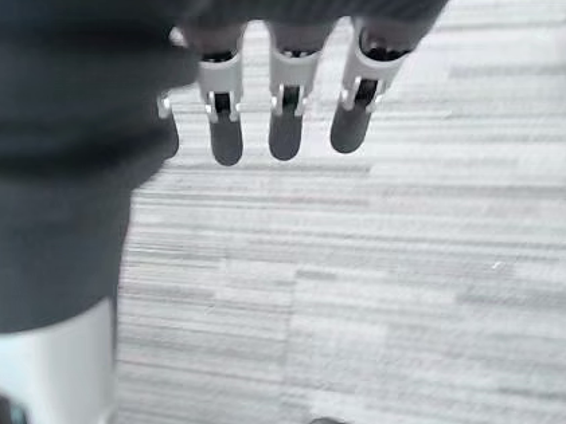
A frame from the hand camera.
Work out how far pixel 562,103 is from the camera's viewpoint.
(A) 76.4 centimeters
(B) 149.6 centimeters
(A)
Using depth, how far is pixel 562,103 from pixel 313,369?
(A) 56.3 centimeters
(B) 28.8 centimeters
(A)
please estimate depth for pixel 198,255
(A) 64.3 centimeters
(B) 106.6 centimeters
(A)
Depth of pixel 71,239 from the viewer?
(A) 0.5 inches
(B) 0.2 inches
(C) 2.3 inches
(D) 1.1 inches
(C)
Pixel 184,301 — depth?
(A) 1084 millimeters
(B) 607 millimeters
(B)
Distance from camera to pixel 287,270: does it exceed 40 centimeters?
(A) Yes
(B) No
(A)
